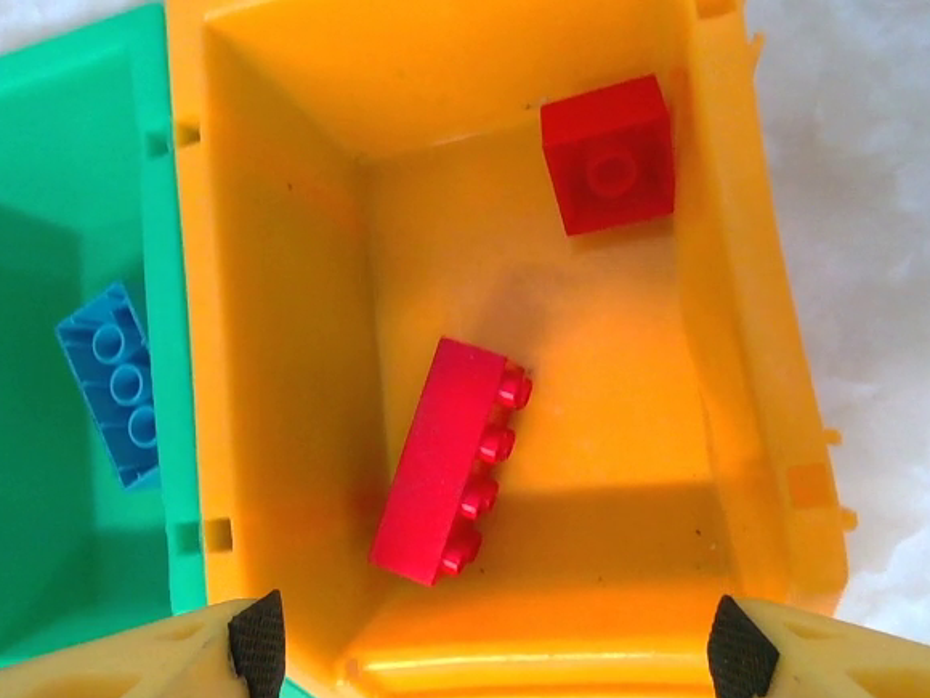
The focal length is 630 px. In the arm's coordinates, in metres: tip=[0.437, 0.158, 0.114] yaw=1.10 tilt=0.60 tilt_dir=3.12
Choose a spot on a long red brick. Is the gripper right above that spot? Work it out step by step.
Long red brick: at (444, 466)
Spot straight below the gripper: (586, 536)
Error right in the image: about -0.033 m
Error up in the image: about 0.023 m
Image right, in the arm's axes = (cos(yaw), sin(yaw)) = (cos(1.10), sin(1.10)) = (0.454, 0.891)
Image up, in the arm's axes = (-sin(yaw), cos(yaw)) = (-0.891, 0.454)
Move = error right * image right + error up * image up = -0.033 * (0.454, 0.891) + 0.023 * (-0.891, 0.454) = (-0.035, -0.019) m
New position = tip + move = (0.437, 0.158) + (-0.035, -0.019) = (0.402, 0.139) m
Distance to move = sqrt((-0.035)^2 + (-0.019)^2) = 0.040 m
Lined up (within 0.02 m)? 0.040 >= 0.02, so no
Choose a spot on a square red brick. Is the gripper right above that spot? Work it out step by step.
Square red brick: at (611, 156)
Spot straight below the gripper: (586, 536)
Error right in the image: about 0.012 m
Error up in the image: about 0.104 m
Image right, in the arm's axes = (cos(yaw), sin(yaw)) = (cos(1.10), sin(1.10)) = (0.454, 0.891)
Image up, in the arm's axes = (-sin(yaw), cos(yaw)) = (-0.891, 0.454)
Move = error right * image right + error up * image up = 0.012 * (0.454, 0.891) + 0.104 * (-0.891, 0.454) = (-0.087, 0.058) m
New position = tip + move = (0.437, 0.158) + (-0.087, 0.058) = (0.350, 0.216) m
Distance to move = sqrt((-0.087)^2 + 0.058^2) = 0.105 m
Lined up (within 0.02 m)? 0.105 >= 0.02, so no
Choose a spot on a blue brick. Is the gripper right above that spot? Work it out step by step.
Blue brick: at (114, 384)
Spot straight below the gripper: (586, 536)
Error right in the image: about -0.151 m
Error up in the image: about 0.048 m
Image right, in the arm's axes = (cos(yaw), sin(yaw)) = (cos(1.10), sin(1.10)) = (0.454, 0.891)
Image up, in the arm's axes = (-sin(yaw), cos(yaw)) = (-0.891, 0.454)
Move = error right * image right + error up * image up = -0.151 * (0.454, 0.891) + 0.048 * (-0.891, 0.454) = (-0.111, -0.113) m
New position = tip + move = (0.437, 0.158) + (-0.111, -0.113) = (0.326, 0.045) m
Distance to move = sqrt((-0.111)^2 + (-0.113)^2) = 0.158 m
Lined up (within 0.02 m)? 0.158 >= 0.02, so no
